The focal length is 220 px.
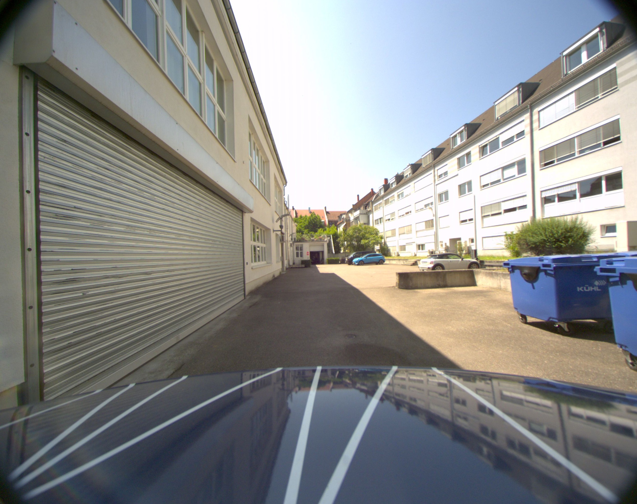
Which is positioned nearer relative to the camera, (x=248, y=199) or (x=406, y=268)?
(x=248, y=199)

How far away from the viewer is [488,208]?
21666 mm

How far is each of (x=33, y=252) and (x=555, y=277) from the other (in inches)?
257

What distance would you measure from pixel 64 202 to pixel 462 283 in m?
10.7

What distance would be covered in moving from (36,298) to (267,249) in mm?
11947

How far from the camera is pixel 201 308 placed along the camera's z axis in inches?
199

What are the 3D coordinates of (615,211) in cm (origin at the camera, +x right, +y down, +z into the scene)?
(1755, -253, 1327)

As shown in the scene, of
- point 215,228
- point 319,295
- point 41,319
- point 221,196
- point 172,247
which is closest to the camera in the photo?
point 41,319

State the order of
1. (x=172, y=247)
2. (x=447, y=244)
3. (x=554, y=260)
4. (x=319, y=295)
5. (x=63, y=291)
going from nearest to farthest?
1. (x=63, y=291)
2. (x=172, y=247)
3. (x=319, y=295)
4. (x=554, y=260)
5. (x=447, y=244)

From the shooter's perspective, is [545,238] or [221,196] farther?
[545,238]

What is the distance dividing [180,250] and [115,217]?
1.48 meters

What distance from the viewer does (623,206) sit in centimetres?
1292

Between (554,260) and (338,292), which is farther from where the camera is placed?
(554,260)

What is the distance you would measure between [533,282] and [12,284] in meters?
6.68

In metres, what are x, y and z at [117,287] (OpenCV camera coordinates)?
(-2.60, 0.43, 2.88)

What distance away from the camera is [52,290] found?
216 cm

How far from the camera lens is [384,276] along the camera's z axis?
1594 centimetres

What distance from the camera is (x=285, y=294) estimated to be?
9.08 meters

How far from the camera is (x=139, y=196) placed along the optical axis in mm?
3280

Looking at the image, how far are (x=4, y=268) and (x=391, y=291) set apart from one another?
900 cm

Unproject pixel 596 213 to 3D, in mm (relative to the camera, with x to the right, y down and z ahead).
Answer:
(17420, -2580, 14070)

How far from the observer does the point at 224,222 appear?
21.5ft

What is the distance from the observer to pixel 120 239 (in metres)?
2.97
